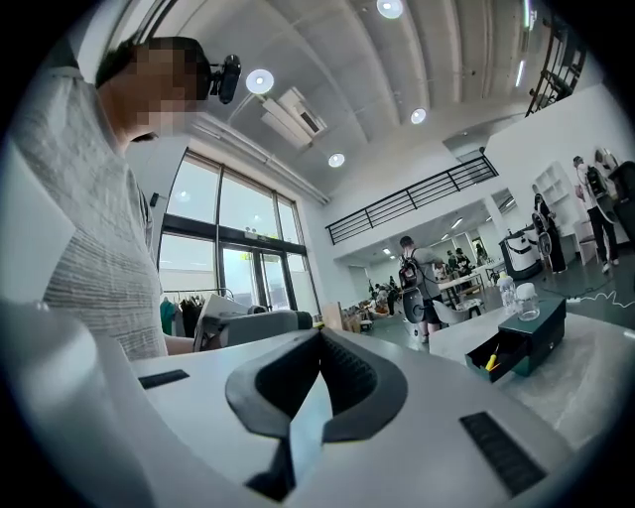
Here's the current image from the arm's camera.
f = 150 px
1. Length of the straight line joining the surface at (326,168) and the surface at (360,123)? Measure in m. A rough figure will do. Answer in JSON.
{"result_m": 1.9}
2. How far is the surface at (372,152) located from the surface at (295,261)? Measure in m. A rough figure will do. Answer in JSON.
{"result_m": 4.8}
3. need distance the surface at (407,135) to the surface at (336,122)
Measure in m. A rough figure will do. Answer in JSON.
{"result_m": 2.7}
